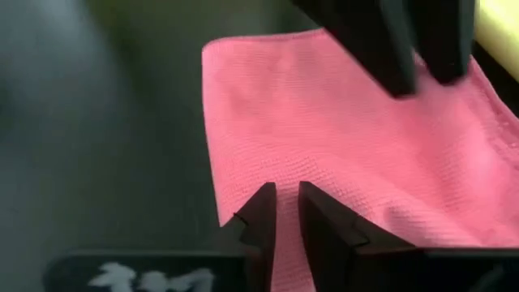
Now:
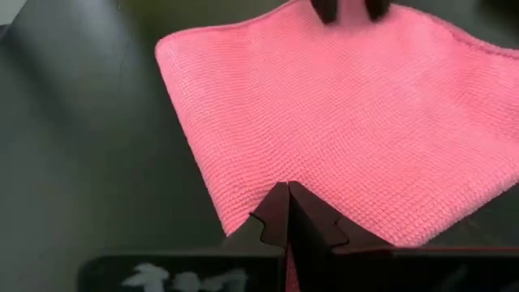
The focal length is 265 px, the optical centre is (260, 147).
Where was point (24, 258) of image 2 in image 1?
out of view
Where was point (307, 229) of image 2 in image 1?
on the gripper
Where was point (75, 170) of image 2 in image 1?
[41, 204]
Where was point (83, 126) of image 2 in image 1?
[48, 154]
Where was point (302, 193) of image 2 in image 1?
on the gripper
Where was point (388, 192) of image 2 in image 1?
hidden
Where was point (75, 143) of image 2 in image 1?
[39, 173]
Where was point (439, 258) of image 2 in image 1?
on the gripper
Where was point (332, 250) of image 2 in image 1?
on the gripper
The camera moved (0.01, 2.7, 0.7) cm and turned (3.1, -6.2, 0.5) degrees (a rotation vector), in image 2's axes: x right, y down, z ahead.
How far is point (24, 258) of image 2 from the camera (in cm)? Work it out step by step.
In image 1: out of view, so can't triangulate
Depth ≈ 12.4 cm
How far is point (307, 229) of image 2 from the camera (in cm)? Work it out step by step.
In image 1: it moves with the camera, so can't triangulate
Depth ≈ 7.4 cm
